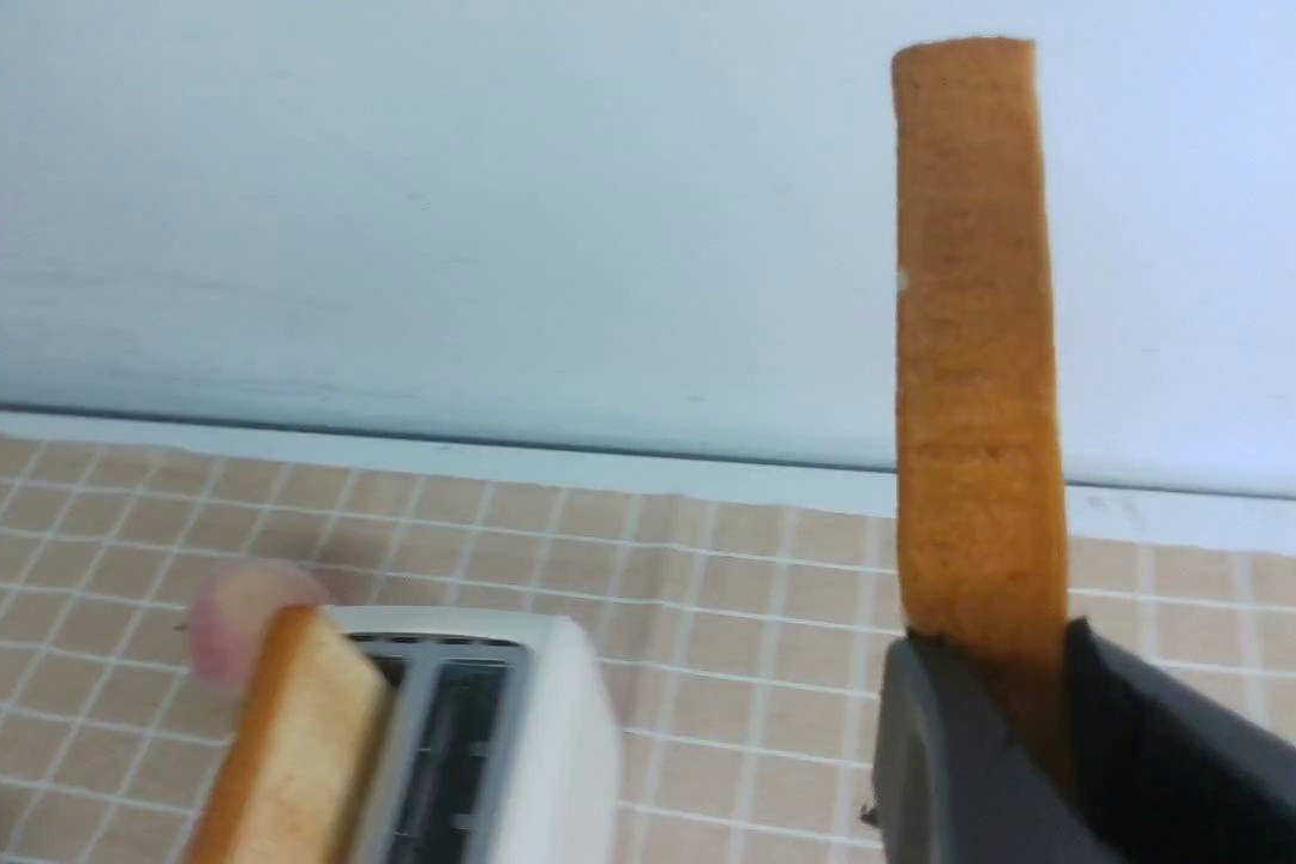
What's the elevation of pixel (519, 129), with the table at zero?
around 244 mm
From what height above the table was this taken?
around 543 mm
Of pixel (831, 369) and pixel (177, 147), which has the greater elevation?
pixel (177, 147)
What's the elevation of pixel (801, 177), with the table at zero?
around 215 mm
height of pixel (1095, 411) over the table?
around 57 mm
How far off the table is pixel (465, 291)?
around 132 mm
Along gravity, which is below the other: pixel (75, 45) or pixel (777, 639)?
pixel (777, 639)
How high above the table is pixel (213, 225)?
around 178 mm
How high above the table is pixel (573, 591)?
around 0 mm
